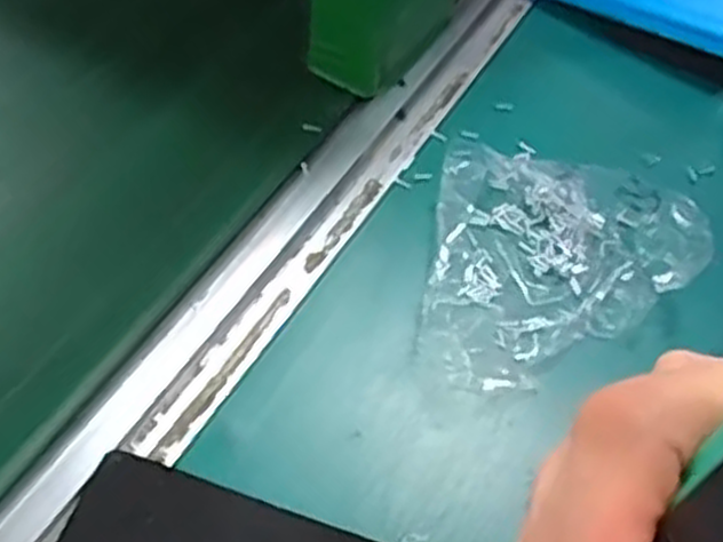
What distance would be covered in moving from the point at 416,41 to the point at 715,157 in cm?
17.2

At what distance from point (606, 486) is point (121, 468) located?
24.3cm

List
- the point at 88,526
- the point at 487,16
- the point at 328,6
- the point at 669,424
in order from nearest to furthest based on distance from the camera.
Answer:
the point at 669,424 → the point at 88,526 → the point at 328,6 → the point at 487,16

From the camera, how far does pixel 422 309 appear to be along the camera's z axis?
1.355 feet

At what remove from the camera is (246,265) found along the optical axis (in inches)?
17.65

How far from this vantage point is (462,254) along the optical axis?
0.440 m

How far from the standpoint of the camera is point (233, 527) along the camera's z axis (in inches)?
13.35

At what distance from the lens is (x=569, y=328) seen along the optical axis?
411mm

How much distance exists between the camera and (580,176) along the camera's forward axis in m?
0.448

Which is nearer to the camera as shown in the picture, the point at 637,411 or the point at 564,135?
the point at 637,411

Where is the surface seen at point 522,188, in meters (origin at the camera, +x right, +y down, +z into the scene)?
(0.081, -0.042, 0.466)

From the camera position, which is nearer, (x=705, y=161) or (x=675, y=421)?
(x=675, y=421)

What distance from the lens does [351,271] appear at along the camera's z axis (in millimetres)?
424

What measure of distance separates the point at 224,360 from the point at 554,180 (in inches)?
7.36

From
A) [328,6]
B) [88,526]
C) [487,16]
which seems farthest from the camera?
[487,16]

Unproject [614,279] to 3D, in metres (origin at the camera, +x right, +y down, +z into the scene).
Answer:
(0.119, 0.004, 0.436)

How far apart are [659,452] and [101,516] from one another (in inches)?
9.61

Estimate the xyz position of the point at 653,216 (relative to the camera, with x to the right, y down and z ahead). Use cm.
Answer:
(13.7, -2.6, 43.5)

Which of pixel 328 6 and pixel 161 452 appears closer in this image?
pixel 161 452

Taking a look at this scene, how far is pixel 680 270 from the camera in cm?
41.7

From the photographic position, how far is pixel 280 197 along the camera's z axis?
1.550 ft

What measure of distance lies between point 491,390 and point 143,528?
0.155m

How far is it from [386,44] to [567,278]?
0.519 ft
